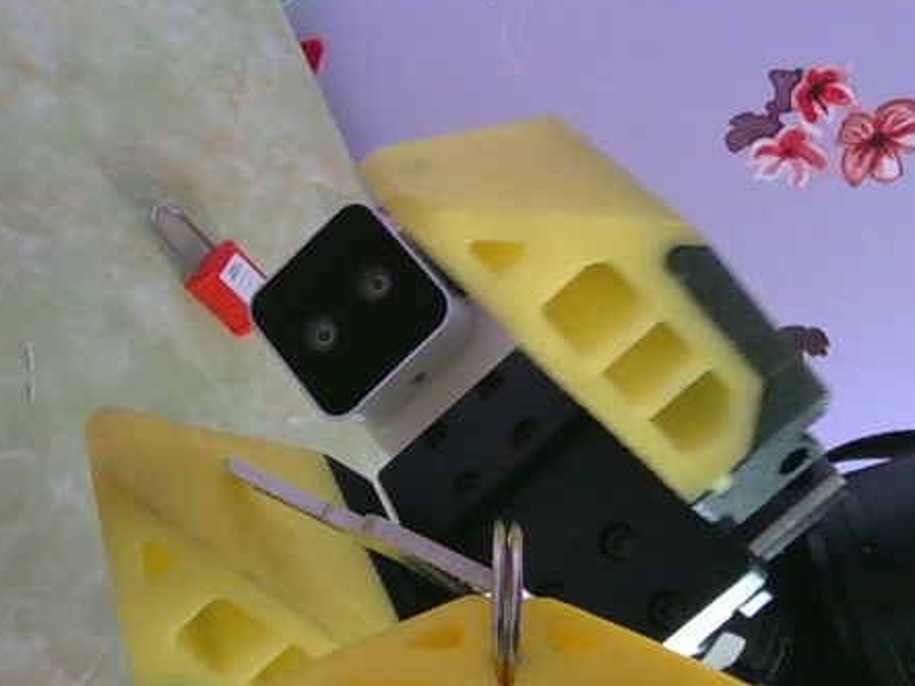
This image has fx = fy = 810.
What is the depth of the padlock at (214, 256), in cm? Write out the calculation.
Real span ≈ 3.7 cm
Edge pixels: (186, 285), (230, 241)
Span in pixels = √((230 - 186)² + (285 - 241)²) = 62 px
Depth = focal length × real span / span in pixels = 810 × 3.7 / 62 = 48.3 cm
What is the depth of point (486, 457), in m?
0.161
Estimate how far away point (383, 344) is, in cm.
16.7
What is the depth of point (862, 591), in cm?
18.0
